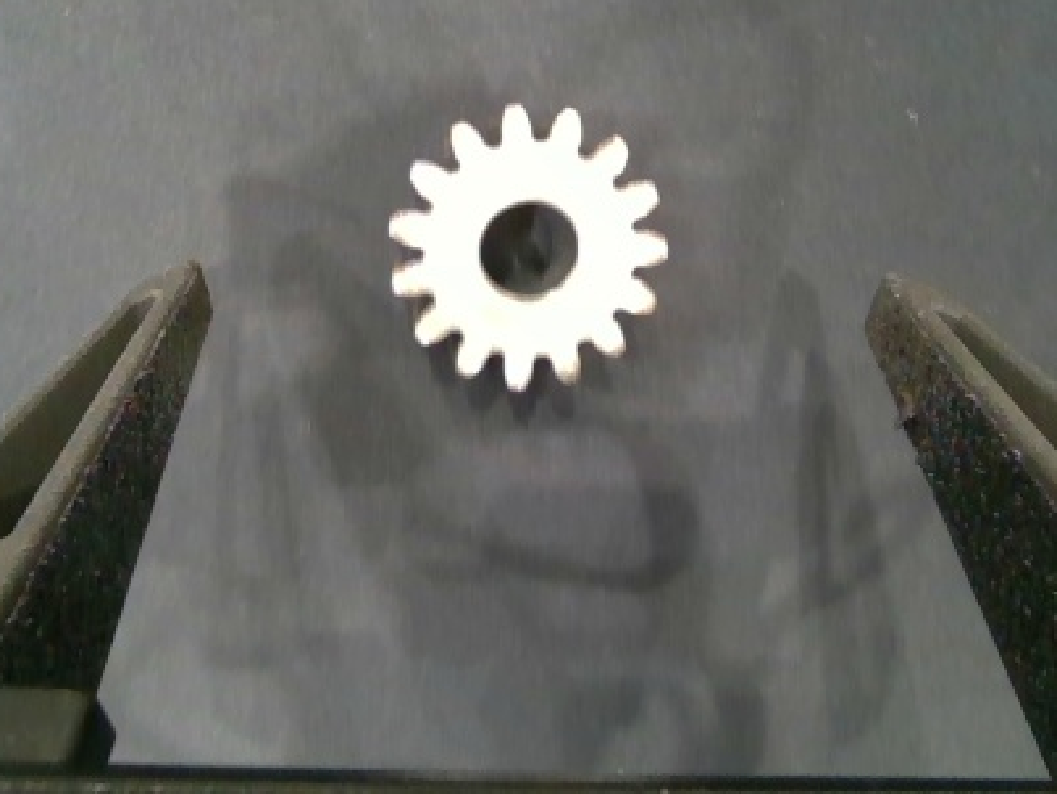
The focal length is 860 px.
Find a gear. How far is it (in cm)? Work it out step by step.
Pixel: (524, 174)
Edges: (522, 108), (534, 360)
Size in the image = sqrt((534 - 522)^2 + (360 - 108)^2) = 252 px
Physical size: about 3.8 cm
Depth = focal length * physical size / size in the image = 860 * 3.8 / 252 = 13.0 cm
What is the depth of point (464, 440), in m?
0.157
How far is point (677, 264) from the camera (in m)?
0.155
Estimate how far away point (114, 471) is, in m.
0.091
